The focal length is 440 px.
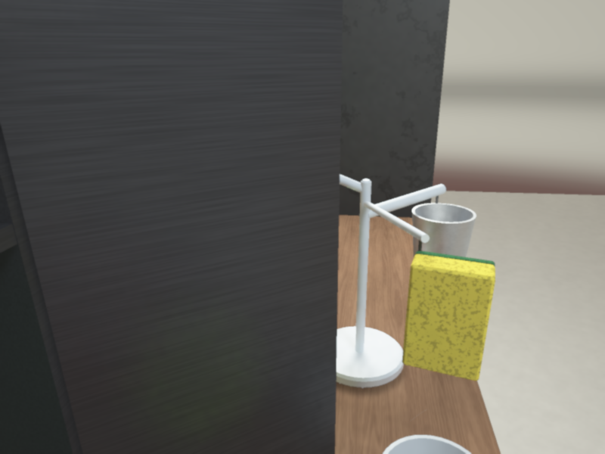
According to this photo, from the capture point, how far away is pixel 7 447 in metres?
0.256

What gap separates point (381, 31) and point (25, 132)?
0.868 meters

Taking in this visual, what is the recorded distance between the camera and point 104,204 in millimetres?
220

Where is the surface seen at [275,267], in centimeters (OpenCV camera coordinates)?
(-1.7, 2.6, 28.1)

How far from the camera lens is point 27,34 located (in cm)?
18.5

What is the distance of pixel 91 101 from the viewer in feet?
0.667

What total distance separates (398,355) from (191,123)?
0.420 m

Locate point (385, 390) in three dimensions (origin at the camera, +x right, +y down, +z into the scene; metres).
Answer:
(0.095, 0.188, 0.509)

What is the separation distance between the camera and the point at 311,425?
0.342m

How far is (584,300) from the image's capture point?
248.8 centimetres

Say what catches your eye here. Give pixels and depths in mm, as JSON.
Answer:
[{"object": "sponge", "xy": [448, 313], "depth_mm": 315}]

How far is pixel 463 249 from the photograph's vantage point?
0.524 m

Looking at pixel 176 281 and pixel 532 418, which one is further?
pixel 532 418

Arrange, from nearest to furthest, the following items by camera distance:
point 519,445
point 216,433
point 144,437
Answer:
1. point 144,437
2. point 216,433
3. point 519,445

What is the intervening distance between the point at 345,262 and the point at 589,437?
1406mm

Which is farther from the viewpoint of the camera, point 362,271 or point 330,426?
point 362,271

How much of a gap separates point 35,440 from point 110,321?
3.33 inches

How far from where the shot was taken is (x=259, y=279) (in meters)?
0.278
